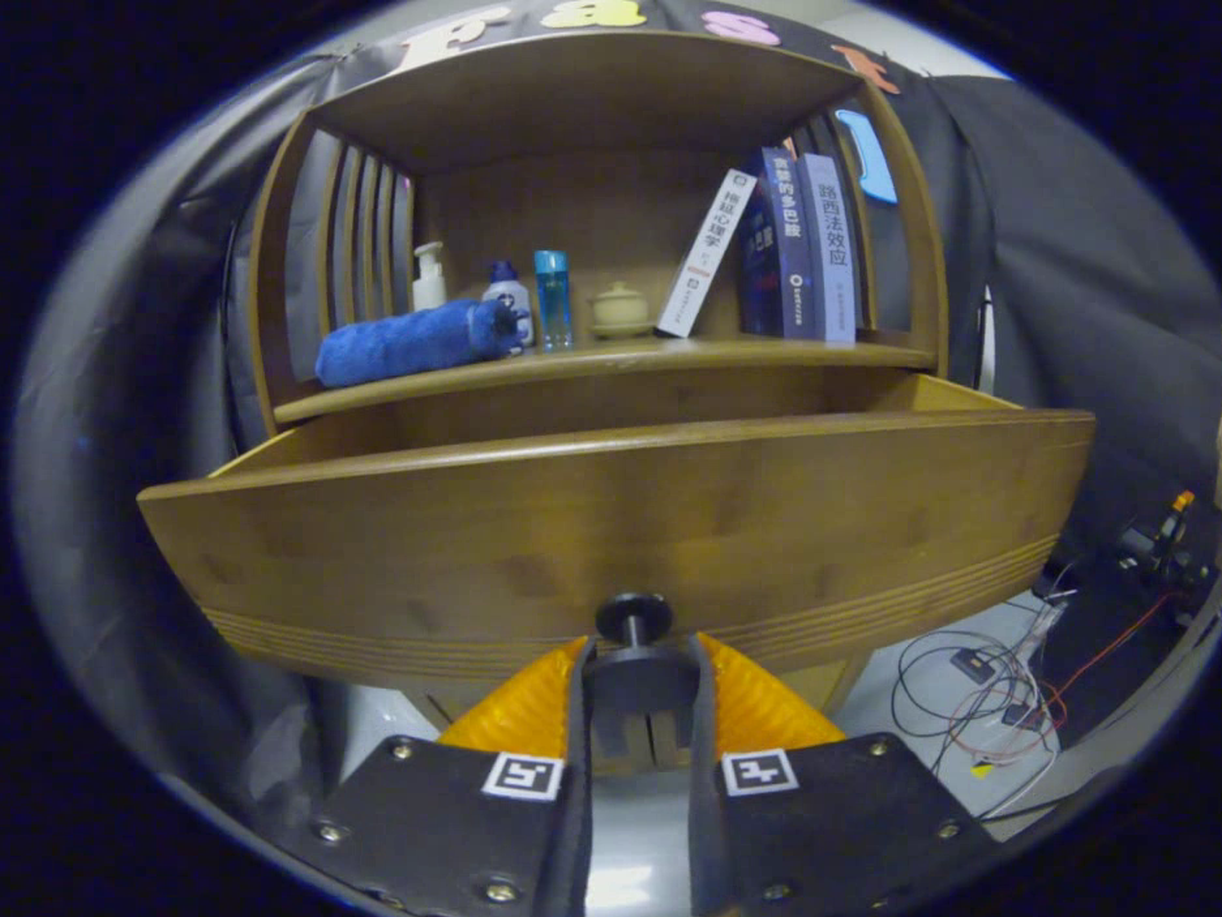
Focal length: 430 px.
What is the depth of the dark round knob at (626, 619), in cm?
15.1
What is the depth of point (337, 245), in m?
0.27
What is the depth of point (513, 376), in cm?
25.0
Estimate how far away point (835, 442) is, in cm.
13.1
